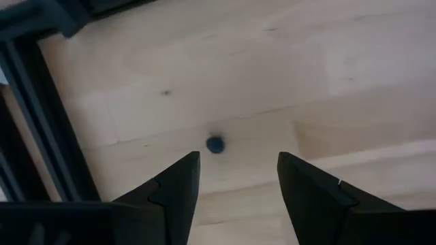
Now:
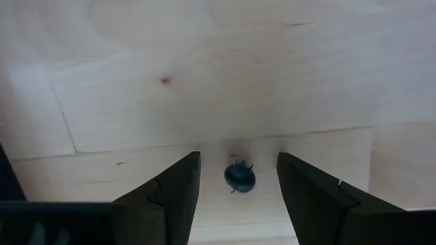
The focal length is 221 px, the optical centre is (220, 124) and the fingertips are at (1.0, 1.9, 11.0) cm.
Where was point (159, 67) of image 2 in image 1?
[162, 86]
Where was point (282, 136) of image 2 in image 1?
[238, 118]
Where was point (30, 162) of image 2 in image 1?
[93, 151]
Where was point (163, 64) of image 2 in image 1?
[164, 84]
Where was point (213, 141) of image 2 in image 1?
[198, 124]
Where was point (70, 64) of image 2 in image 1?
[114, 91]
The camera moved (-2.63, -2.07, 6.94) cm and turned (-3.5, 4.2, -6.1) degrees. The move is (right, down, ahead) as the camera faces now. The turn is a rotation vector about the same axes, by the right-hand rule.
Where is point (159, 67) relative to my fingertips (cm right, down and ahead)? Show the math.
In image 1: (162, 86)
Lens distortion: small, but the point shifts too little to triangulate reliably
Estimated depth ≈ 9.7 cm
Right of the camera = (x − centre x) × depth / focal length = (159 − 220) × 9.7 / 221 = -2.7 cm
Down from the camera = (y − centre y) × depth / focal length = (67 − 124) × 9.7 / 221 = -2.5 cm
From the fingertips = (right, down, depth) − fingertips = (-2.7, -2.5, 9.7) − (1.0, 1.9, 11.0) = (-3.7, -4.4, -1.3) cm
Between the fingers? no
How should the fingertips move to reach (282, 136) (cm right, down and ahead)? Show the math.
In image 1: (238, 118)
Lens distortion: small
Corrected for the turn = (238, 118) rotated by (3.5, -4.2, 6.1) degrees = (223, 106)
Shift in x = 223 − 282 = -59 px
Pixels from centre = 223 − 220 = 3 px
Depth = (focal length × move right − pixels from centre × move ahead) / shift = (221 × (-2.63) − 3 × 6.94) / (-59) = (-581.23 − 20.82) / (-59) = -602.05 / (-59) = 10.2 cm
Right of the camera = (x − centre x) × depth / focal length = (282 − 220) × 10.2 / 221 = 2.9 cm
Down from the camera = (y − centre y) × depth / focal length = (136 − 124) × 10.2 / 221 = 0.6 cm
From the fingertips = (right, down, depth) − fingertips = (2.9, 0.6, 10.2) − (1.0, 1.9, 11.0) = (1.9, -1.3, -0.8) cm
Between the fingers? maybe
